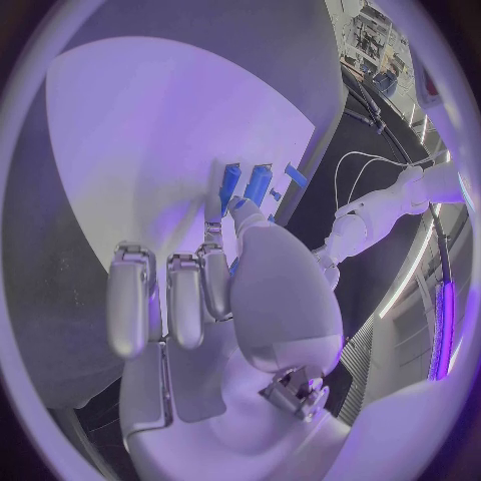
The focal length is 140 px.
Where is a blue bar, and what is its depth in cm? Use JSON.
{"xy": [256, 189], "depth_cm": 14.3}
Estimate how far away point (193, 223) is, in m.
0.138
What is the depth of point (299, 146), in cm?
22.9
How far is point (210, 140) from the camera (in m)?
0.095
